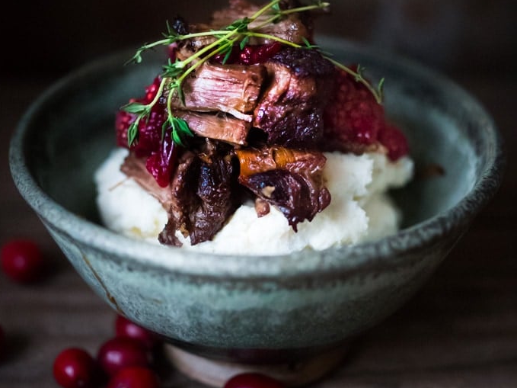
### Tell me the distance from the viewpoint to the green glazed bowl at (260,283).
Close to 0.320m.

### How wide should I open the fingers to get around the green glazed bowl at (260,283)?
Just about 0.126m.

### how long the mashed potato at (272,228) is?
0.090m or so.

